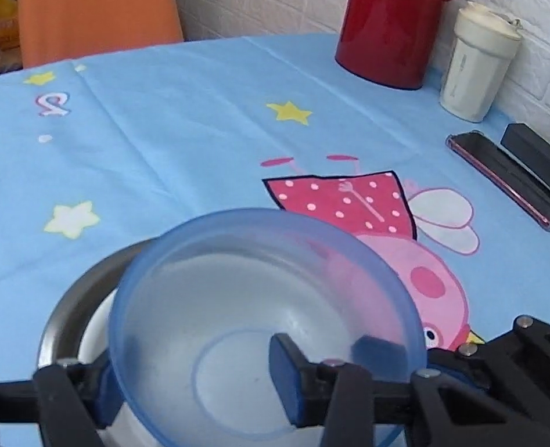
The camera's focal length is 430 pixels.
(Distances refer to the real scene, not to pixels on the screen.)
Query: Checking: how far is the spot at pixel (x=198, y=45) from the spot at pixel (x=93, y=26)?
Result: 434 mm
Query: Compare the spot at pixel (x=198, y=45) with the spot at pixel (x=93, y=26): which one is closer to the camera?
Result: the spot at pixel (x=198, y=45)
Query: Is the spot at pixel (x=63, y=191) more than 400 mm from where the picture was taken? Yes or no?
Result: no
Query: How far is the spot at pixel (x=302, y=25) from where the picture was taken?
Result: 802 mm
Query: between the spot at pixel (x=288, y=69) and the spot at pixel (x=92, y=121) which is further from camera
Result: the spot at pixel (x=288, y=69)
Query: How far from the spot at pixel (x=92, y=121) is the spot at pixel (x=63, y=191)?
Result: 105 mm
